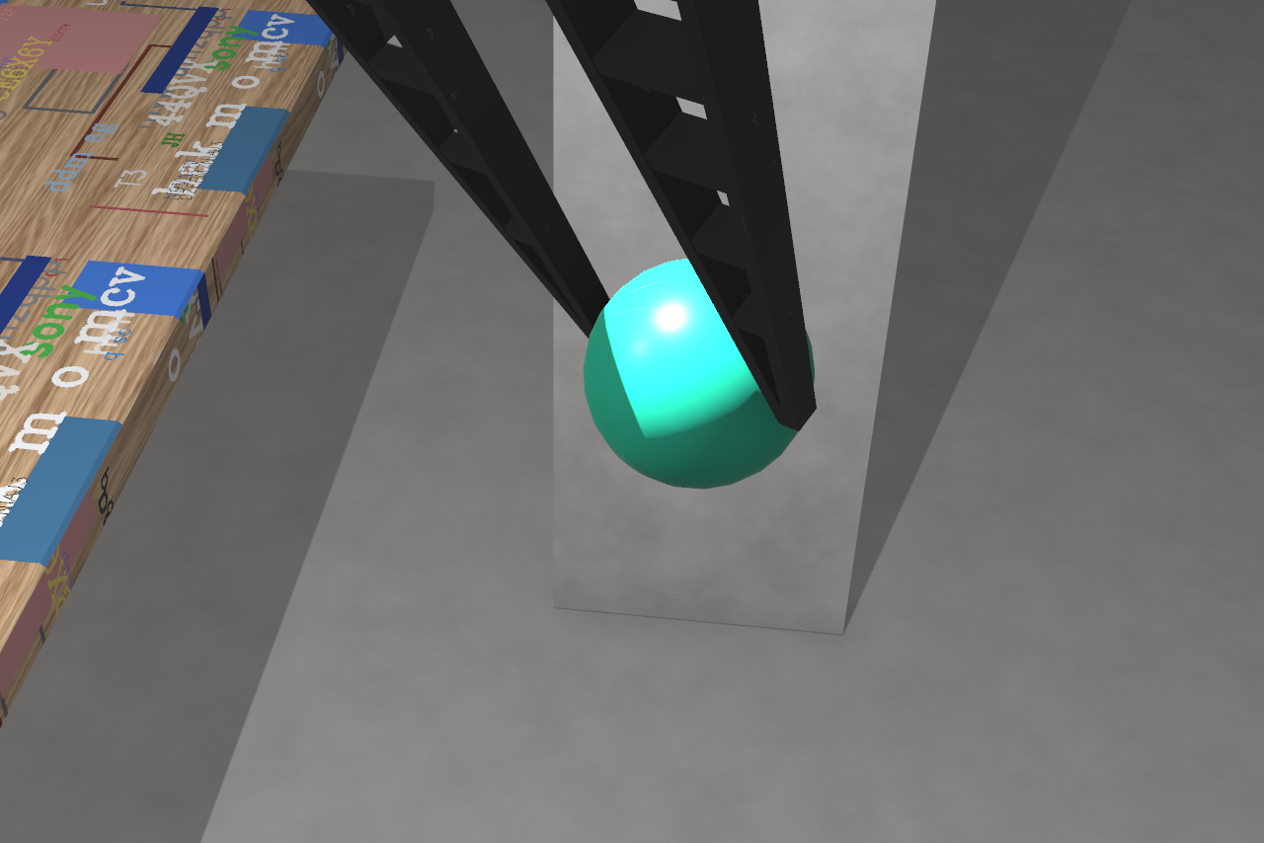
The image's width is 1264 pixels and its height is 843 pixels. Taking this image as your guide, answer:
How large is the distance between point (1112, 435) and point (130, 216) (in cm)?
113.7

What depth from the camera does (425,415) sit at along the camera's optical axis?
172.3cm

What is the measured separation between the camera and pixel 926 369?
180.7cm

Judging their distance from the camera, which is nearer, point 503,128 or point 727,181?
point 727,181

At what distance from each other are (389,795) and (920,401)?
27.85 inches

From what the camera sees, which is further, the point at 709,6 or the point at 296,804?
the point at 296,804

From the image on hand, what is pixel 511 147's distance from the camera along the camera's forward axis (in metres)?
0.28

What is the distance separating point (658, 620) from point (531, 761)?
0.19 metres

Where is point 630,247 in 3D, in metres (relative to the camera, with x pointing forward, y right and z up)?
(1.274, -0.001, 0.128)

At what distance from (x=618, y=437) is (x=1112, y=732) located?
122.5cm

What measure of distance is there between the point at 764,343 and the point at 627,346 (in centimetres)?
3.0

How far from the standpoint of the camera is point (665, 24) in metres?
0.22

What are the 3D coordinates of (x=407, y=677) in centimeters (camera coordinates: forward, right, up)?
(144.8, -18.7, -21.4)

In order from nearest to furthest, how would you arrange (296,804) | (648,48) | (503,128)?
(648,48) → (503,128) → (296,804)

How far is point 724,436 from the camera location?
0.930ft

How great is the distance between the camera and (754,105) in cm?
21.8

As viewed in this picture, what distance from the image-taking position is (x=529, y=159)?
0.28 metres

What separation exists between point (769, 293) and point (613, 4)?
0.05 m

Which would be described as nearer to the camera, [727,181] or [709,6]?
[709,6]

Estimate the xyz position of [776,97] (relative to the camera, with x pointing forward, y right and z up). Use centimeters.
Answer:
(118.6, 9.9, 22.2)

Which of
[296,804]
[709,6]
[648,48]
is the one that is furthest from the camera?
[296,804]

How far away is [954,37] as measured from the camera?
241.8 centimetres

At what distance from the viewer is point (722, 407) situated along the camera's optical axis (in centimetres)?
28.1
